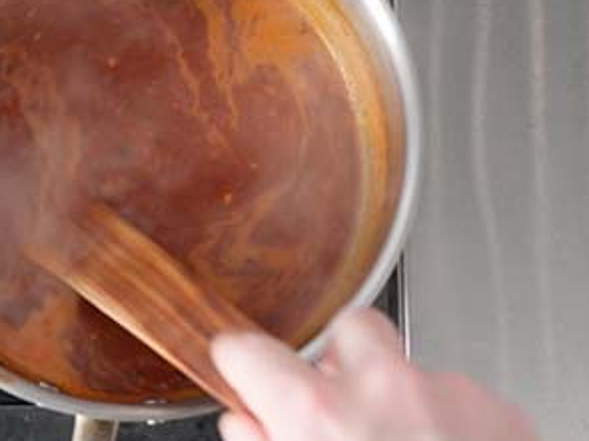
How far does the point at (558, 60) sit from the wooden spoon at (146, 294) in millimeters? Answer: 318
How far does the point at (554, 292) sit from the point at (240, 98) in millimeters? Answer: 216
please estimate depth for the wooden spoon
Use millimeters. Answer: 828
